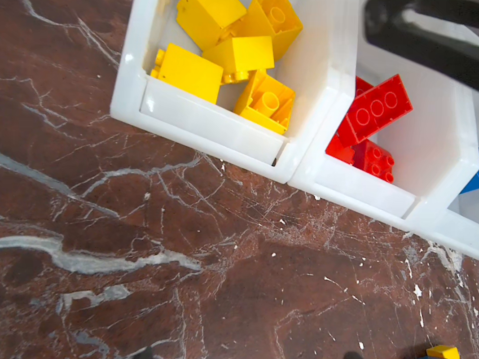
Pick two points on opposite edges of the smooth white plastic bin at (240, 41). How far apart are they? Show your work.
Actual size ≈ 13.2 cm
Opposite edges: (129, 18), (352, 65)
Apparent size = √((352 - 129)² + (65 - 18)²) = 228 px
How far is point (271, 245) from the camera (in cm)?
22.5
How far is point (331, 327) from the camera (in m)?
0.228
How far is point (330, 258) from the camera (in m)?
0.245
